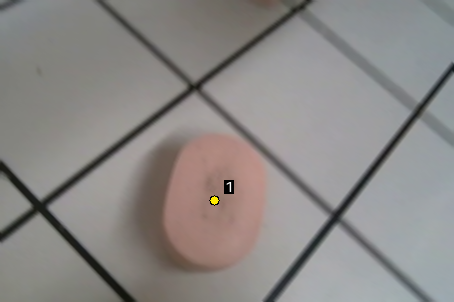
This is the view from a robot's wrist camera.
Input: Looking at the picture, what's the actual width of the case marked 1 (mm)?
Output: The width across the case marked 1 works out to 42 millimetres.
